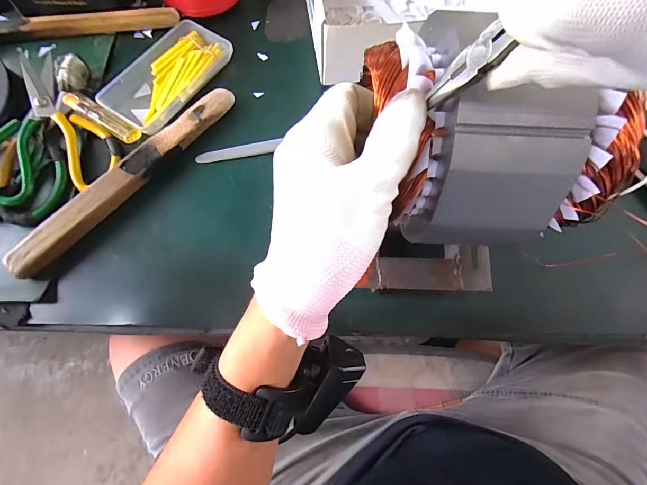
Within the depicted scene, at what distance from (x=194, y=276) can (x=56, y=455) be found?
3.194ft

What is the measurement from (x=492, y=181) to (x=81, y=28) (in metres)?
0.52

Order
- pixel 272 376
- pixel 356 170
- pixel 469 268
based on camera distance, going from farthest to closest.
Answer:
pixel 469 268, pixel 272 376, pixel 356 170

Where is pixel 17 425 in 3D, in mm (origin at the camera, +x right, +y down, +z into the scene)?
(-880, 527, 963)

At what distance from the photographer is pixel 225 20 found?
1.471ft

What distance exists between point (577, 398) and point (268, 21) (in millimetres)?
651

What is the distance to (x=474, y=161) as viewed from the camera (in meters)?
0.18

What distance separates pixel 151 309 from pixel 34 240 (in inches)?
5.04

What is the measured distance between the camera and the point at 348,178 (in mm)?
167

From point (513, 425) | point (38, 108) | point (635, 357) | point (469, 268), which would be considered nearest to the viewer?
point (469, 268)

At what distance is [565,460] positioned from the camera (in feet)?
1.32

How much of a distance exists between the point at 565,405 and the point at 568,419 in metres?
0.02

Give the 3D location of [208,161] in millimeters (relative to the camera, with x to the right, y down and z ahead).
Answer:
(-132, -93, 385)

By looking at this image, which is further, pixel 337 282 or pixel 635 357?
pixel 635 357

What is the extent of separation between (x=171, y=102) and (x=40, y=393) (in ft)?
3.63

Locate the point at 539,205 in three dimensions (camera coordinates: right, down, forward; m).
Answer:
(0.124, -0.021, 0.192)

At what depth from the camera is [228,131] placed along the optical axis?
15.69 inches

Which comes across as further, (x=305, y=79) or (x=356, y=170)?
(x=305, y=79)

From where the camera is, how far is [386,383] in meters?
0.50

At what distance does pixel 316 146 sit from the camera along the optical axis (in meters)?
0.17

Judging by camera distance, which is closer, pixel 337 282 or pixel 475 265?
pixel 337 282

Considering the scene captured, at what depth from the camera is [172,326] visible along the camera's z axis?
0.33 m

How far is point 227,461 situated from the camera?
0.20m
